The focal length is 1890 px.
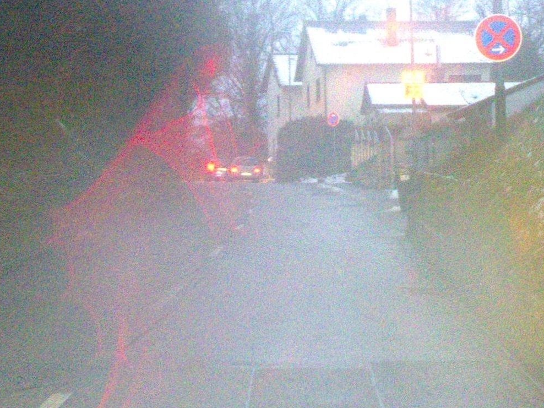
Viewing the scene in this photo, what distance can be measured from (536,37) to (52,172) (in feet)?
43.1

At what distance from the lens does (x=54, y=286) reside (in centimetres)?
2210

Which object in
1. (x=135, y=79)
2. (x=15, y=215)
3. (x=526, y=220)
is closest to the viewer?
(x=526, y=220)

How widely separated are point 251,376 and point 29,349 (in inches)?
96.4

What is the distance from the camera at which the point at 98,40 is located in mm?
43018

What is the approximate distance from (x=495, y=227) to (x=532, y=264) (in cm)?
339

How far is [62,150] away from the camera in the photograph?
125ft

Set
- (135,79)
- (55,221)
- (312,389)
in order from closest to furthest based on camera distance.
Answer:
(312,389), (55,221), (135,79)

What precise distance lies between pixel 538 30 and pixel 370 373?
11486 millimetres

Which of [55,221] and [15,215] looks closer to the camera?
[15,215]

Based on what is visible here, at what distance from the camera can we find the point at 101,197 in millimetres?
38832

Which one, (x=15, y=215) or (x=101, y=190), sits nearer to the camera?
(x=15, y=215)

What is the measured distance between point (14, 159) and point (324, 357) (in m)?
19.6

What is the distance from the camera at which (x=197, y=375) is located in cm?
1249

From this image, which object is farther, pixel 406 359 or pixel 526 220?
pixel 526 220

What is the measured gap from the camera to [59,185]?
34.0m

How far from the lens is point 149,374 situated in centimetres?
1248

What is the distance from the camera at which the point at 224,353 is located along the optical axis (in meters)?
14.0

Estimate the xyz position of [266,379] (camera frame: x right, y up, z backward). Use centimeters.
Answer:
(-4, -112, -1215)

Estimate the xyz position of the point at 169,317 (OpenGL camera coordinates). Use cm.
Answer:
(-93, -103, -1717)

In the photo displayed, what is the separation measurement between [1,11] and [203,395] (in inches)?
771

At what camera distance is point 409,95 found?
55.3 m

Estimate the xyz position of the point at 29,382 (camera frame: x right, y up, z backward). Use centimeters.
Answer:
(-158, -115, -1230)
